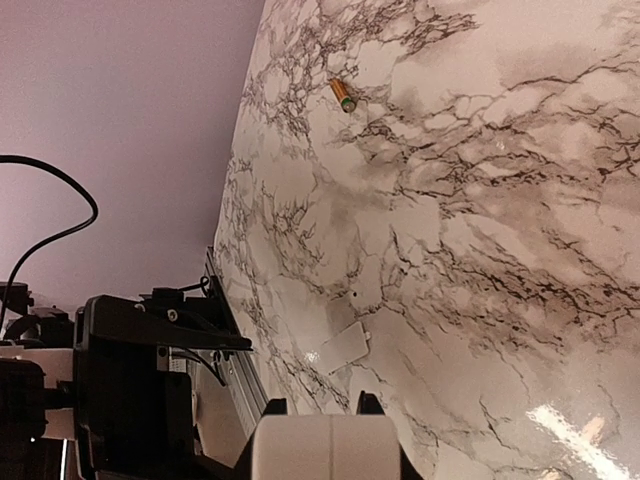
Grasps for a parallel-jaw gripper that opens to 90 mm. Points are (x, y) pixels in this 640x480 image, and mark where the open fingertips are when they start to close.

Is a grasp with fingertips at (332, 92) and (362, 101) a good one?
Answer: No

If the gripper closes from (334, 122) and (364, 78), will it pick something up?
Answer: Yes

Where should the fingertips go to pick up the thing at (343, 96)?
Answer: [[336, 107], [354, 80]]

